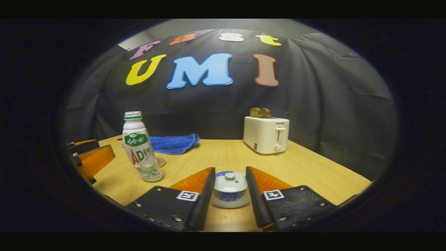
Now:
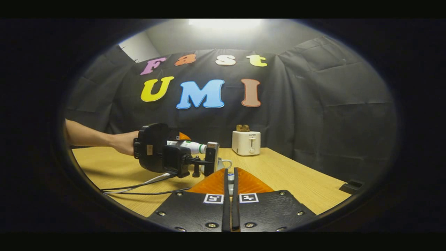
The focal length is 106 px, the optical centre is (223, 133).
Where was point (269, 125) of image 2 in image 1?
[289, 110]
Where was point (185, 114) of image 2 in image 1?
[178, 95]
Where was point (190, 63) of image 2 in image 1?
[187, 41]
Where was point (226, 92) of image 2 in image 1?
[235, 67]
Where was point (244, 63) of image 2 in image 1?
[254, 40]
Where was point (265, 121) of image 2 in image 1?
[284, 105]
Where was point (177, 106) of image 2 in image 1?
[168, 85]
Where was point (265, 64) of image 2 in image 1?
[279, 43]
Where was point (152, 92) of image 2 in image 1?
[138, 74]
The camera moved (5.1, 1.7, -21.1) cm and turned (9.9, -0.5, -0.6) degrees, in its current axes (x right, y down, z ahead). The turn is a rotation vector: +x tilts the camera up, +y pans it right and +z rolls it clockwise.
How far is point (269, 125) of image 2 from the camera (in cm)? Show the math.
Match in image 1: (289, 110)
Lens distortion: too large to triangulate
Depth by eye ≈ 78.3 cm
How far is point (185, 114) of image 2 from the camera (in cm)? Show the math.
Match in image 1: (178, 95)
Lens distortion: too large to triangulate
Depth by eye ≈ 74.4 cm
